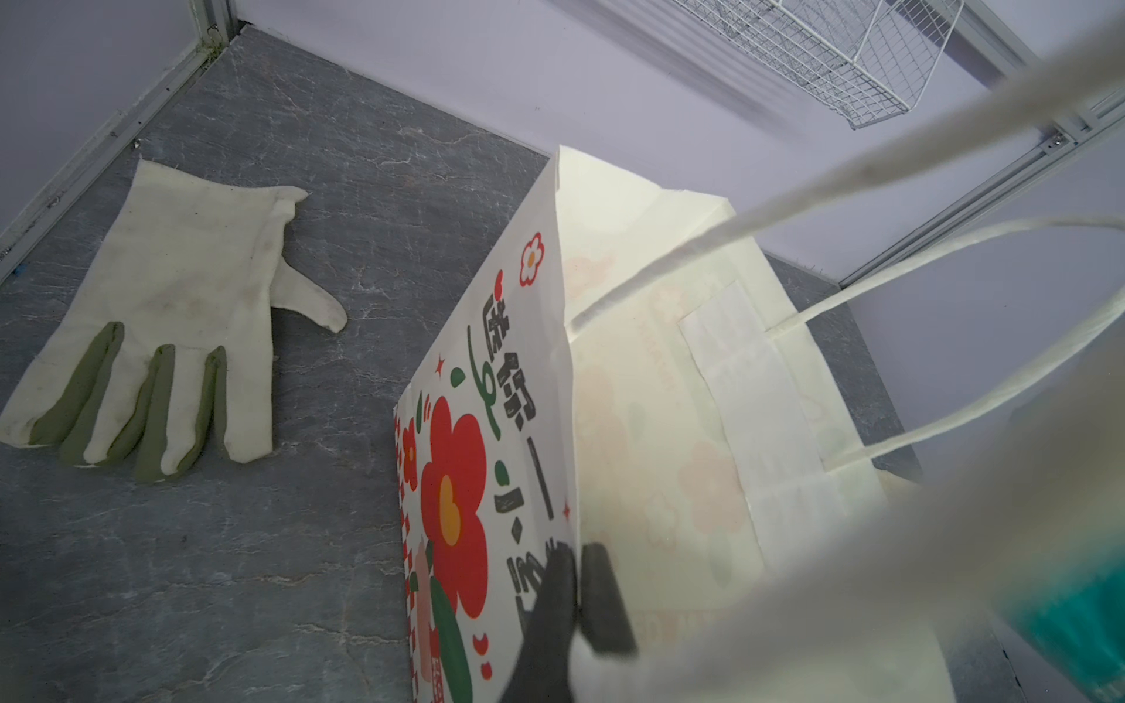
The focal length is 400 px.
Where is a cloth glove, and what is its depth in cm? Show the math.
Position in the image: (158, 352)
Edges: (122, 458), (273, 187)
Apparent size = sqrt((273 - 122)^2 + (458 - 187)^2) = 310 px
True size ≈ 24.3 cm
Distance = focal length * true size / apparent size = 400 * 24.3 / 310 = 31.4 cm
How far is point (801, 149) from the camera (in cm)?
66.5
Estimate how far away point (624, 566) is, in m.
0.179
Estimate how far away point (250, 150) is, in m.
0.406
